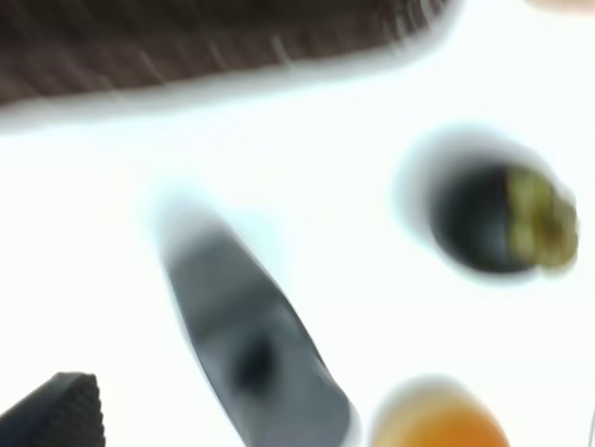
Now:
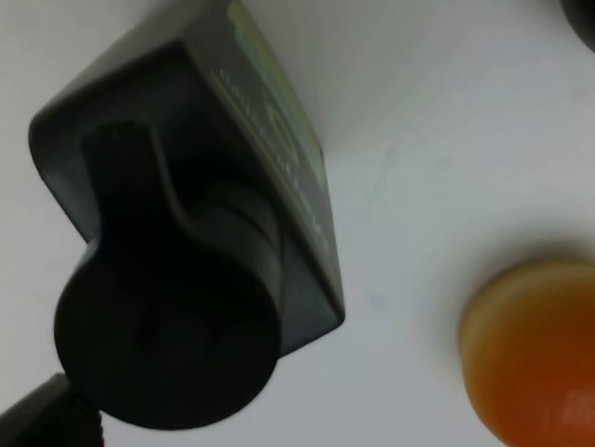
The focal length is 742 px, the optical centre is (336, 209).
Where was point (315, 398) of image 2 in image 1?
out of view
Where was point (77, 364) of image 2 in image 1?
moved
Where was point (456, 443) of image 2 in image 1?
out of view
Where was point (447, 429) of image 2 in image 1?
out of view
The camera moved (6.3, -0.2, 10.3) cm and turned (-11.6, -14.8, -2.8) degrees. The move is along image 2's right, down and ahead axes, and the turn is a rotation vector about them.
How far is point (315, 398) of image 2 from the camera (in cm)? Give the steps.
Match in image 1: out of view, so can't triangulate
Depth by eye: about 28.4 cm
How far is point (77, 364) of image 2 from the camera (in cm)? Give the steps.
Match in image 1: it moved, so can't triangulate
Depth by eye: about 11.0 cm
